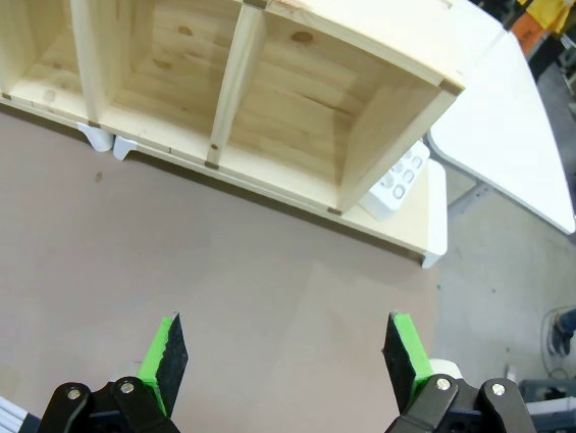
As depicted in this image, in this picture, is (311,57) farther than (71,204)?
Yes

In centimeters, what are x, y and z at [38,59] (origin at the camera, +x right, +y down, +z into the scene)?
(-42.1, -26.9, 48.8)

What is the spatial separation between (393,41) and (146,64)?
1.371 feet

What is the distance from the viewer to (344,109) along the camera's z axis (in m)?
0.60

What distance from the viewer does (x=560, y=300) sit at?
2.03 m

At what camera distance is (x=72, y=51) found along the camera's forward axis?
0.51 meters

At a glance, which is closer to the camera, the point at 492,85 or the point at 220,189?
the point at 220,189

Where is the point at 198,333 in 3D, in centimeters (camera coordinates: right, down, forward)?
(-11.8, 15.5, 46.5)

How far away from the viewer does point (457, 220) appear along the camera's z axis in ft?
6.45

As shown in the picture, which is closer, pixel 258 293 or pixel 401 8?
pixel 401 8

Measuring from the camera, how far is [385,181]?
0.56 meters

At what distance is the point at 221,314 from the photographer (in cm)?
48.6

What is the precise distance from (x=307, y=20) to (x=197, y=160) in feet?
0.90

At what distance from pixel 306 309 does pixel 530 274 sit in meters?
2.16

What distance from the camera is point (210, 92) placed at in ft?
1.81

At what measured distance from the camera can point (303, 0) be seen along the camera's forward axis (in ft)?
0.93

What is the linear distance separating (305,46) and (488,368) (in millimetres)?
1839
